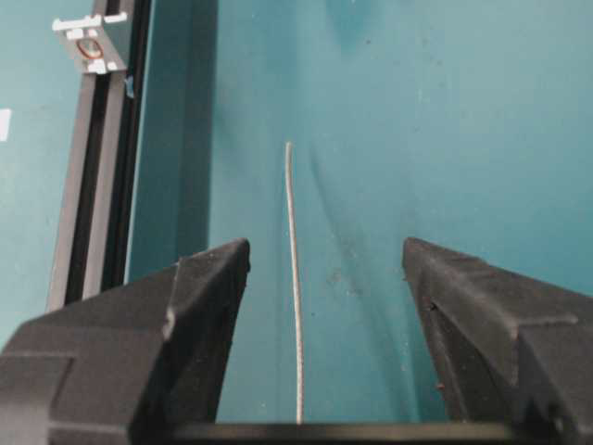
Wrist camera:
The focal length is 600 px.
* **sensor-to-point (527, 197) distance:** 24.5 cm.
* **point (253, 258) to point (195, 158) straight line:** 5.6 cm.
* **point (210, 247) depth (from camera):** 25.3 cm.
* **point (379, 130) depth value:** 26.7 cm.
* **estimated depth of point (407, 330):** 22.9 cm.
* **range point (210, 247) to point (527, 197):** 13.2 cm.
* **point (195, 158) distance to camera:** 27.2 cm.
